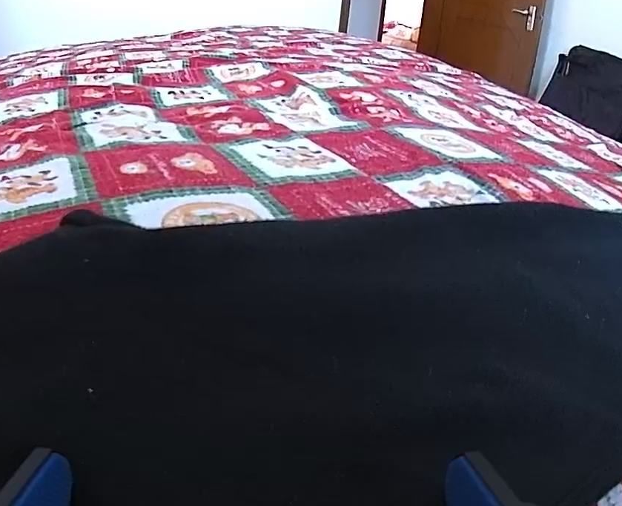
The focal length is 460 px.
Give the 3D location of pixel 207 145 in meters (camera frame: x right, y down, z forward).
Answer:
(-0.078, -0.085, 0.340)

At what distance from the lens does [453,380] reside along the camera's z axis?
0.141 metres

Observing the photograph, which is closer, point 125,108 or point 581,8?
point 125,108

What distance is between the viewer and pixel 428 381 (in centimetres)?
13.8

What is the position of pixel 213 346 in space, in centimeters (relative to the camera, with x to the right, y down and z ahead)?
(-2.9, 2.8, 13.1)

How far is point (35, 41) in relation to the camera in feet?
5.656

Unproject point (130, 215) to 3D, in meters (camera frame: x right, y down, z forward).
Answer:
(-0.089, -0.021, 0.214)

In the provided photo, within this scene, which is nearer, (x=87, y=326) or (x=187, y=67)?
(x=87, y=326)

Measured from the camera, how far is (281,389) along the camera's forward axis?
12.5cm

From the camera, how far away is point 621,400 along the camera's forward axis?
0.494ft

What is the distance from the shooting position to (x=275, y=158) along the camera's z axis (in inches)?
12.84

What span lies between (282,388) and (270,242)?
2.49 inches

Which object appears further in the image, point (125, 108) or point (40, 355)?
point (125, 108)

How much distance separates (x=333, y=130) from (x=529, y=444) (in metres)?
0.338

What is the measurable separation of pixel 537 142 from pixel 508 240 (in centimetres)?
42.0

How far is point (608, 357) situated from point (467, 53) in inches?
117.27

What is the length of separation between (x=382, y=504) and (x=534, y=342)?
10.0 cm

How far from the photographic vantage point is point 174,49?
849 mm

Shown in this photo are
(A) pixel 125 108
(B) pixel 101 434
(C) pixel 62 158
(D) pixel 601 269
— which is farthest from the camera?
(A) pixel 125 108

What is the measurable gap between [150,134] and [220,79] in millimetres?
269

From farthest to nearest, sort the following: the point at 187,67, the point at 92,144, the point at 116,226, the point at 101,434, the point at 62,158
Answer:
the point at 187,67 → the point at 92,144 → the point at 62,158 → the point at 116,226 → the point at 101,434

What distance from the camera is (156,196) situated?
23.6 cm

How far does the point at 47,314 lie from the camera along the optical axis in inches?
4.93
